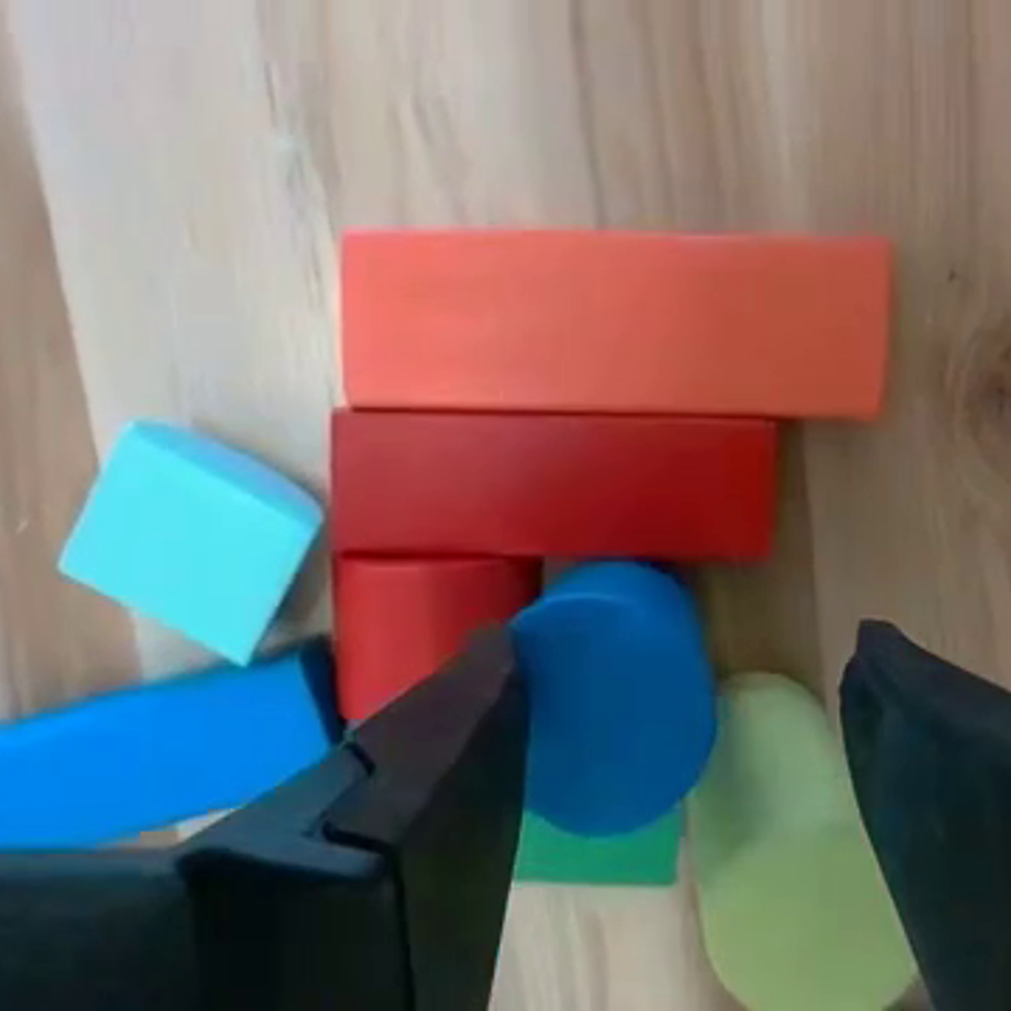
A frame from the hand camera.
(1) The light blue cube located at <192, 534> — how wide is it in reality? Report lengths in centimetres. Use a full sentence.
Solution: The width of the light blue cube located at <192, 534> is 3.7cm.
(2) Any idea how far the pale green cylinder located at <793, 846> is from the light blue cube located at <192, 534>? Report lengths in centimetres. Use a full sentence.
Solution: Between the pale green cylinder located at <793, 846> and the light blue cube located at <192, 534>, the distance is 10.8cm.
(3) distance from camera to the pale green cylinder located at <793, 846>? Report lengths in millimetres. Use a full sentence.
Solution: The range from the camera to the pale green cylinder located at <793, 846> is 114mm.
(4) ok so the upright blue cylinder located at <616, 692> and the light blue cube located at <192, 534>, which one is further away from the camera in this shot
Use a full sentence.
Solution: Depth comparison of the upright blue cylinder located at <616, 692> and the light blue cube located at <192, 534>: the farther is the light blue cube.
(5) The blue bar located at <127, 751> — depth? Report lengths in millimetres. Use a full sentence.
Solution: The depth of the blue bar located at <127, 751> is 163mm.
